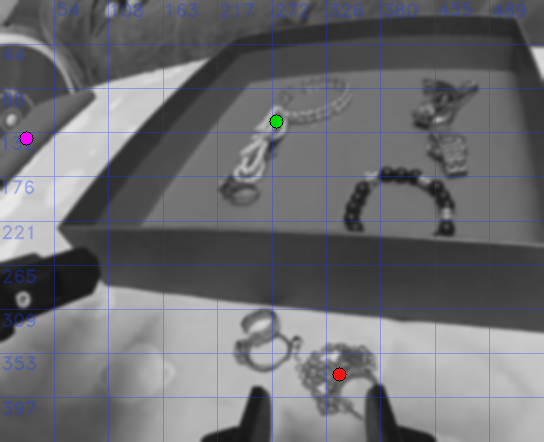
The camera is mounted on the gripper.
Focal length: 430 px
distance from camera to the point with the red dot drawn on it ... 156mm.
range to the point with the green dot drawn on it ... 296mm.
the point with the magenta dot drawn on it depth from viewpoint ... 498mm.
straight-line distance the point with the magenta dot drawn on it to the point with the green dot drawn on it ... 392mm.
